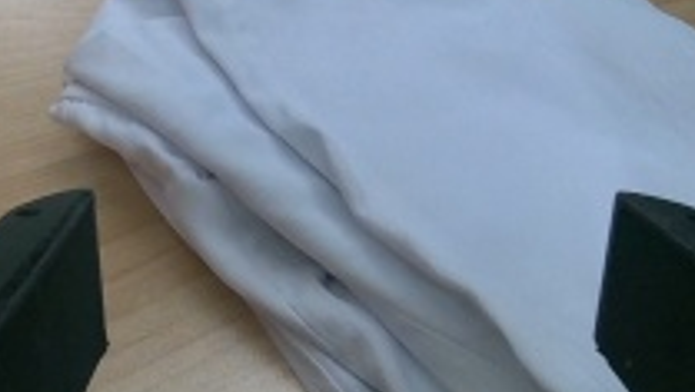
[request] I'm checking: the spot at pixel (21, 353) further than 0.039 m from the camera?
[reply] yes
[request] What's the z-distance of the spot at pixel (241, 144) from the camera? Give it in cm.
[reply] ~17.3 cm
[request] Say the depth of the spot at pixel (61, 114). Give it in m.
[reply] ~0.187 m
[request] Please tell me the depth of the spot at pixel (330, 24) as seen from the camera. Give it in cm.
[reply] ~21.4 cm
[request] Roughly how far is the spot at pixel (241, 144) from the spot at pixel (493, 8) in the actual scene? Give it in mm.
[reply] ~111 mm
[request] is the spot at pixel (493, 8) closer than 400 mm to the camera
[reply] yes
